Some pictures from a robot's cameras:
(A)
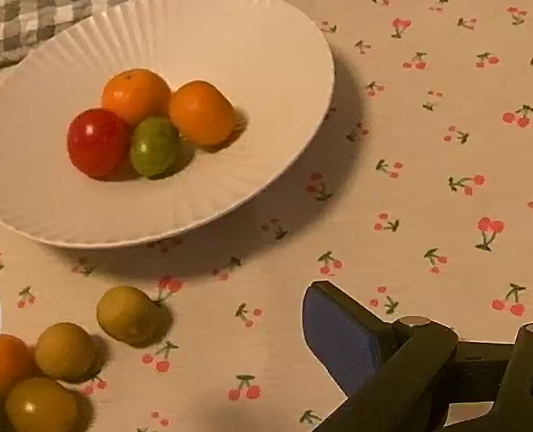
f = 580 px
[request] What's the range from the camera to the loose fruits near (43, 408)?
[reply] roughly 222 millimeters
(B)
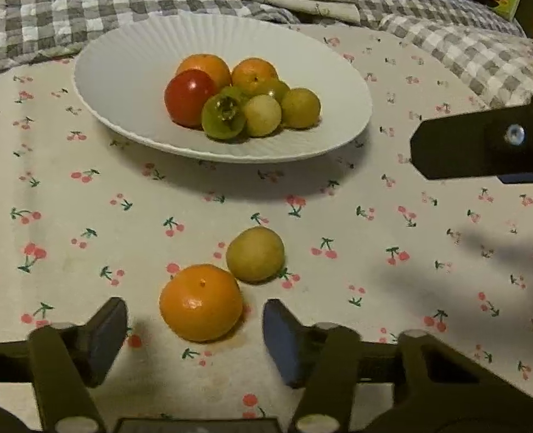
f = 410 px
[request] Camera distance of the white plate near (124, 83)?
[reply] roughly 274 millimeters
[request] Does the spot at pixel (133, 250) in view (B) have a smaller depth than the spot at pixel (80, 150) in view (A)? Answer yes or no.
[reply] yes
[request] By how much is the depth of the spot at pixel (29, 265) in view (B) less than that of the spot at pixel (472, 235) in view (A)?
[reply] 74 millimeters
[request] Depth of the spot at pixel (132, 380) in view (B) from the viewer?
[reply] roughly 158 millimeters
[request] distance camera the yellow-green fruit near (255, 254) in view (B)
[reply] roughly 196 millimeters
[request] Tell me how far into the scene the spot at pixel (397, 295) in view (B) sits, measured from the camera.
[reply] roughly 214 millimeters
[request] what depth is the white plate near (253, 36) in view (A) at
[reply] roughly 347 millimeters
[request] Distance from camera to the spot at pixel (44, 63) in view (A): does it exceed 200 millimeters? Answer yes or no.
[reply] yes
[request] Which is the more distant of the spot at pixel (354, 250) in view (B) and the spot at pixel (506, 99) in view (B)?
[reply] the spot at pixel (506, 99) in view (B)
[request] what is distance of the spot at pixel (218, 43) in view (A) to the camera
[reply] roughly 359 millimeters
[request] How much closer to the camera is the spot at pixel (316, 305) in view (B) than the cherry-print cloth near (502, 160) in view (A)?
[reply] 72 millimeters
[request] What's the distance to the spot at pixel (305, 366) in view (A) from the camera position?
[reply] roughly 239 millimeters
